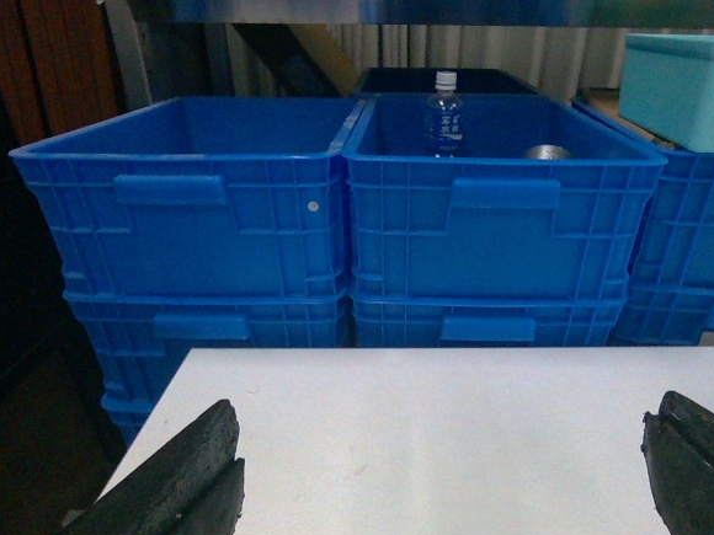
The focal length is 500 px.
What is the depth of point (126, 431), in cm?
65.3
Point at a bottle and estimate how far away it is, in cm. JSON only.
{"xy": [443, 107], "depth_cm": 75.3}
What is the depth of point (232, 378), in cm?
51.4
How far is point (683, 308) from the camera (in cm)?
59.5
